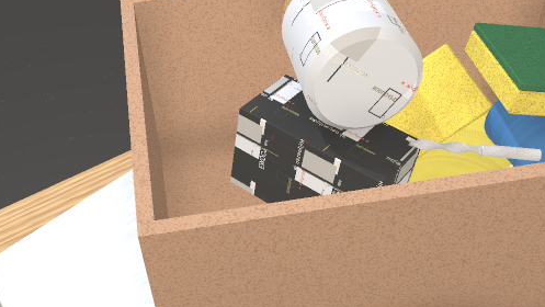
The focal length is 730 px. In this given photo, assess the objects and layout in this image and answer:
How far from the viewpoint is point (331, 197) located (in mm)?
439

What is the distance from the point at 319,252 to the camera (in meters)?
0.46

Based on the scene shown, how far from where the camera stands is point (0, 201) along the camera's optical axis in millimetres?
1744

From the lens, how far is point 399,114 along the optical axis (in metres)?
0.62

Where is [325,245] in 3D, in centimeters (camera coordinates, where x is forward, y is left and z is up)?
(45.8, -3.2, -5.7)

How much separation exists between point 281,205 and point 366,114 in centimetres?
13.4

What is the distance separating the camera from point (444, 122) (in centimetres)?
62.2

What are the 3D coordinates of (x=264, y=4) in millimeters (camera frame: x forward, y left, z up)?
(623, 7, 126)

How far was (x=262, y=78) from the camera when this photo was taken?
678 mm

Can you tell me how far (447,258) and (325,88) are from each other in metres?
0.14

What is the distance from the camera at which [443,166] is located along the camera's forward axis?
681 millimetres

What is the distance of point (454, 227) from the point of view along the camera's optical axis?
469 millimetres
